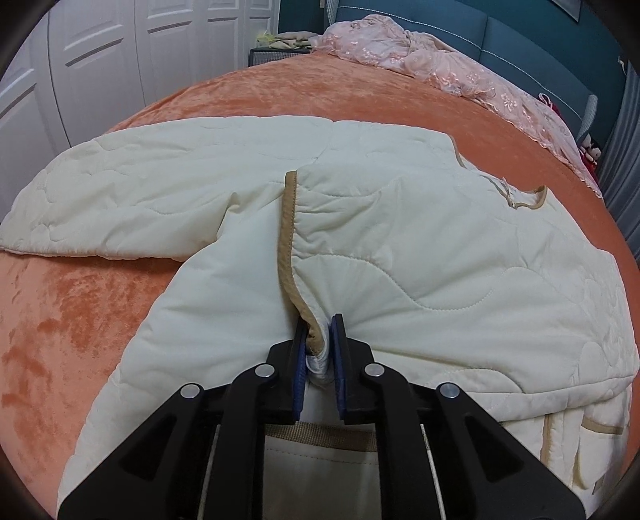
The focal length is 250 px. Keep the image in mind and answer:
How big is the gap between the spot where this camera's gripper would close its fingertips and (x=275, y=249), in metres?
0.047

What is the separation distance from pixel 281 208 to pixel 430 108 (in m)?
0.563

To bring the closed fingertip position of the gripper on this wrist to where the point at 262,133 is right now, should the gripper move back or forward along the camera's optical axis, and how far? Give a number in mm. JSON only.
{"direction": "forward", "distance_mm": 74}

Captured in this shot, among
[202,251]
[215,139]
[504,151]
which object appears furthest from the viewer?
[504,151]

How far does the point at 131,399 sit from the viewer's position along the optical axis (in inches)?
2.84

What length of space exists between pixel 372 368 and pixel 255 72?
70.8 centimetres

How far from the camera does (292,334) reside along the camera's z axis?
4.16 inches

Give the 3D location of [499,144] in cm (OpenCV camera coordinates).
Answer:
(43.5, -28.1, 42.8)

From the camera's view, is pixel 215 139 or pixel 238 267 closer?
pixel 238 267

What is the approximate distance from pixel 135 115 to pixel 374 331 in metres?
0.497

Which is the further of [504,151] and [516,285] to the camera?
[504,151]

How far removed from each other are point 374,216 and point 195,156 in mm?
150

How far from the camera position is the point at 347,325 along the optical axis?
0.112m

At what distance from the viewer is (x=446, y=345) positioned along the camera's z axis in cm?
10.8

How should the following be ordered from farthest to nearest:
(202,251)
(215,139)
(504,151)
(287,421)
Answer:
(504,151), (215,139), (202,251), (287,421)

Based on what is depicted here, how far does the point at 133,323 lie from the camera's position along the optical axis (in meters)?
0.115

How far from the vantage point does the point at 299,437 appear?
0.082 meters

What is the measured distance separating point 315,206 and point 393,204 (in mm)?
45

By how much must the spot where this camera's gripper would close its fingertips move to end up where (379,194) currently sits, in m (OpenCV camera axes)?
(0.034, -0.072, 0.002)

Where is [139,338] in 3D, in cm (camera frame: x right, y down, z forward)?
(-8.3, 3.6, 8.8)

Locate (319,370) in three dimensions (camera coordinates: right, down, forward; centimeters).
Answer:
(0.0, 4.6, 9.8)

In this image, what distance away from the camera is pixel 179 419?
50 millimetres

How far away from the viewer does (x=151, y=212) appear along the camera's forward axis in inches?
5.34

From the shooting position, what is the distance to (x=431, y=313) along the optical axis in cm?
11.7

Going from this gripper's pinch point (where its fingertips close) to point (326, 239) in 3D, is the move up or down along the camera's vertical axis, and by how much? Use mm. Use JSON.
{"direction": "up", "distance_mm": 45}

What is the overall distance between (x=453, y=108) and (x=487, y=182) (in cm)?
52.1
